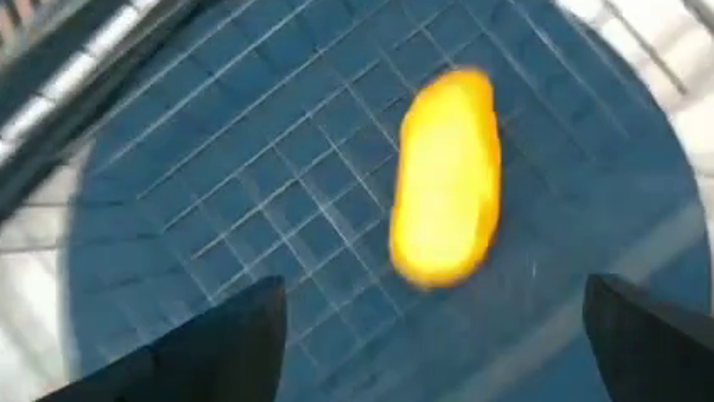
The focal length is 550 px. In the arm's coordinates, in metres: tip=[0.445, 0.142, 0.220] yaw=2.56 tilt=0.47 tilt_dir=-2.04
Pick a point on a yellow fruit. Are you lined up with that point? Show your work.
Yellow fruit: pixel (449, 200)
Going straight down, the gripper lands at: (426, 281)
Error right in the image ≈ 0.012 m
Error up in the image ≈ 0.042 m
Image right, in the arm's axes = (cos(yaw), sin(yaw)) = (cos(2.56), sin(2.56)) = (-0.836, 0.549)
Image up, in the arm's axes = (-sin(yaw), cos(yaw)) = (-0.549, -0.836)
Move = error right × image right + error up × image up = 0.012 × (-0.836, 0.549) + 0.042 × (-0.549, -0.836) = (-0.033, -0.029) m
Target = tip + move = (0.445, 0.142) + (-0.033, -0.029) = (0.412, 0.113) m
Distance to move = √((-0.033)² + (-0.029)²) = 0.044 m
Lined up (within 0.02 m)? 0.044 ≥ 0.02, so no
